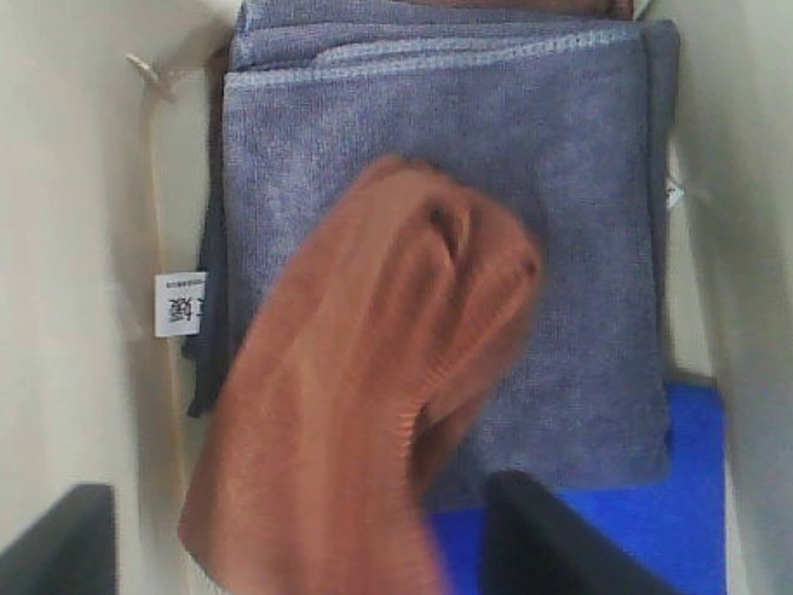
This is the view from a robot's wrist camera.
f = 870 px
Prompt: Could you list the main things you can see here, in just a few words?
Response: Cloths, a pale container, a label, dark gripper tips

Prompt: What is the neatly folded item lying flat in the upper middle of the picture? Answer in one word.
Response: Towel

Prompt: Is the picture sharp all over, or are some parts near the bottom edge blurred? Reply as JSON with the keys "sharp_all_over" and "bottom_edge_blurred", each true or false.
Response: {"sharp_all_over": false, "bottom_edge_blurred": true}

Prompt: how far forward along the gripper's axis is the folded grey-blue towel located at <568, 158> relative to the finger tips
Response: In the gripper's forward direction, the gap from the tips to the folded grey-blue towel located at <568, 158> measures 0.200 m.

Prompt: How far across, left or right, is the folded grey-blue towel located at <568, 158> from the jaws?
Response: I need to move sideways to line up with the folded grey-blue towel located at <568, 158>, and the move is 0.101 m to the right.

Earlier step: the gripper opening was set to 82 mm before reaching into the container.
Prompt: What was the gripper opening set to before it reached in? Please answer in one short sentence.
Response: The gripper opening was set to 82 mm.

Prompt: In the wrist image, what vertical offset does the folded grey-blue towel located at <568, 158> have from the end effector's pointing axis?
Response: In the wrist camera image, the vertical offset of the folded grey-blue towel located at <568, 158> from the gripper's pointing line is 0.015 m up.

